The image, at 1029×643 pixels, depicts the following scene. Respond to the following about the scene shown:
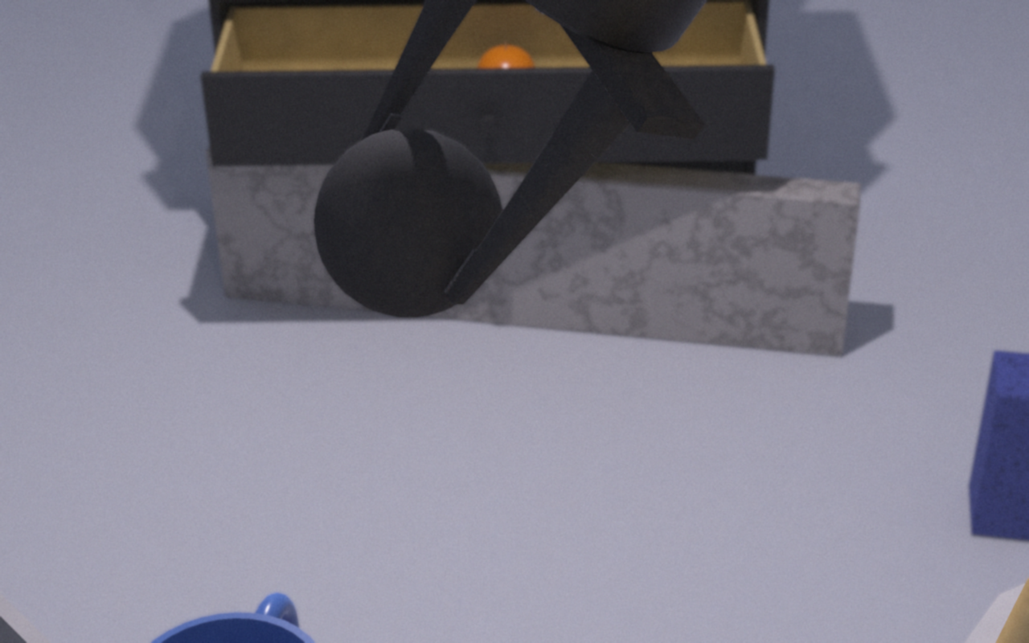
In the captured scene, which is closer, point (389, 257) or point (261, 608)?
point (389, 257)

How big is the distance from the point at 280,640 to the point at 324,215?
188 millimetres

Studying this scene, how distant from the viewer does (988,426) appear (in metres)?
1.980

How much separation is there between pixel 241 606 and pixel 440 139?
5.076ft

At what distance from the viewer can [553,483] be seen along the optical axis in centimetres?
213.8

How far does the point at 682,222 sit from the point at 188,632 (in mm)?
1711

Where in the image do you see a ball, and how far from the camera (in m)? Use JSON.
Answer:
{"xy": [403, 219], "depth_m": 0.481}

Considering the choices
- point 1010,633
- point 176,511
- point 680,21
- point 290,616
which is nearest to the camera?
point 1010,633

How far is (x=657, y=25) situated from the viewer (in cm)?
43.6

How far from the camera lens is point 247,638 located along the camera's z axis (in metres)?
0.615

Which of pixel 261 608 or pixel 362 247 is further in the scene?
pixel 261 608

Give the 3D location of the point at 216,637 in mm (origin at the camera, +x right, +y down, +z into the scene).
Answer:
(-107, 114, 613)

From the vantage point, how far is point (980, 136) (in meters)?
2.846

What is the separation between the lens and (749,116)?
2141 millimetres

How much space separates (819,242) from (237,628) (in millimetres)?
1722

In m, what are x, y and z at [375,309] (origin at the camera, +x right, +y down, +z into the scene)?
(-0.041, -0.003, 0.504)

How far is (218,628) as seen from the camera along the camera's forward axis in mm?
611

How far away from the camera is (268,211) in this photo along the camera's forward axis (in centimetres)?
237.7
